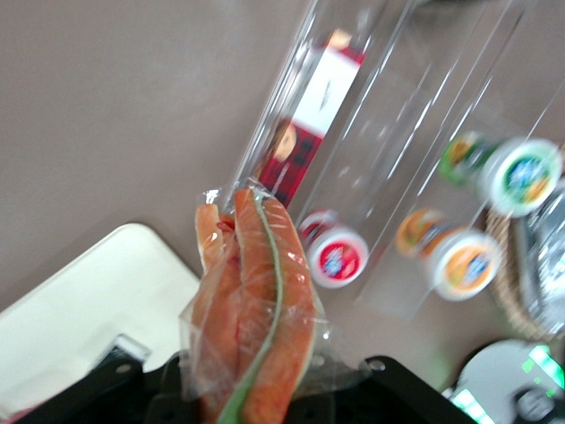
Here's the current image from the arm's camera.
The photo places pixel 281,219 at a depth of 0.136 meters.
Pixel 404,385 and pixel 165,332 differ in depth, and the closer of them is pixel 404,385.
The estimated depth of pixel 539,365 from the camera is 0.559 meters.
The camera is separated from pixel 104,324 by 0.510 meters.
